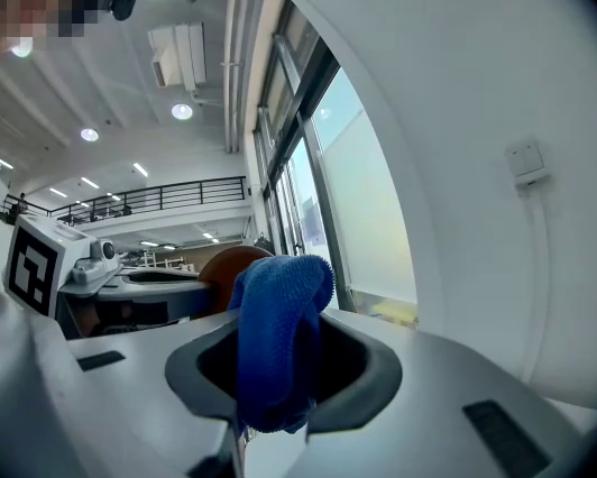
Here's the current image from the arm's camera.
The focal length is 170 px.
The depth at point (384, 310) is 112 centimeters.
Point (404, 293) is at a depth of 93 centimeters.
Along the camera's viewing axis, point (370, 313) is 126 centimeters out.
